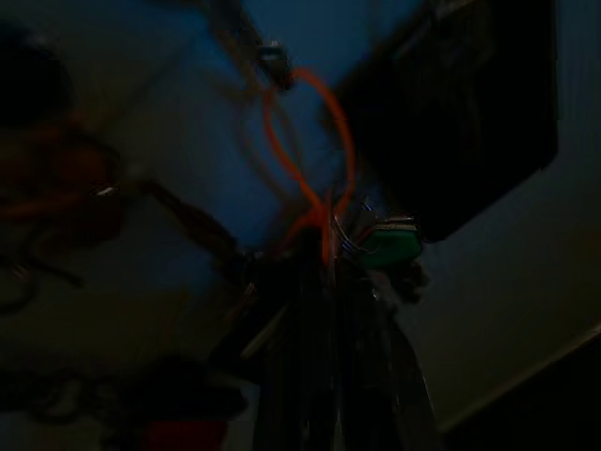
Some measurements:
Which has more distance from the camera: pixel (306,401) or pixel (264,228)?
Answer: Pixel (264,228)
Which has more distance from the camera: pixel (92,412) or pixel (143,21)?
Answer: Pixel (92,412)
What's the distance to pixel (343,66) from the camera position?
Answer: Approx. 9 cm
depth from camera for pixel (120,178)
Answer: Approx. 9 cm
